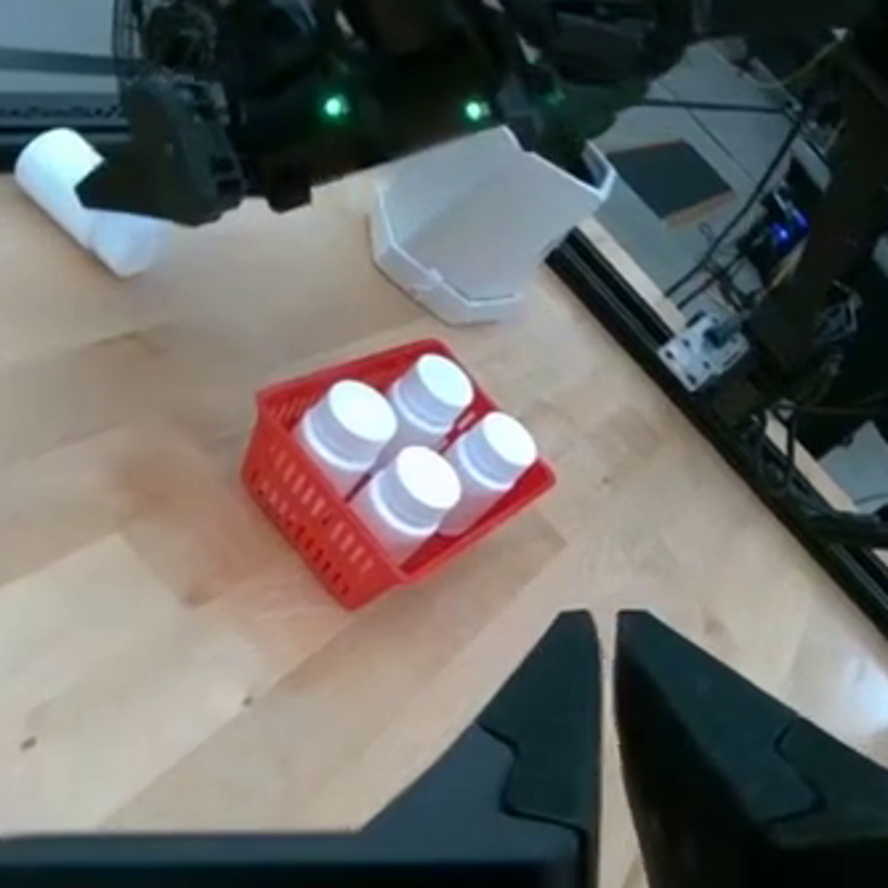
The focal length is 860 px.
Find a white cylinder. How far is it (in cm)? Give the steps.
Position in the image: (402, 503)
Edges: (375, 533), (444, 464)
Size in the image = √((444 − 375)² + (533 − 464)²) = 98 px
Actual size ≈ 4.6 cm
Distance = focal length × actual size / size in the image = 860 × 4.6 / 98 = 40.4 cm
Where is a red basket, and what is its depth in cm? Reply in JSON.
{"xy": [315, 519], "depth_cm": 40.4}
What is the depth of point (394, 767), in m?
0.390
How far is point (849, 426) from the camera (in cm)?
113.3
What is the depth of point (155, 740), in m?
0.329
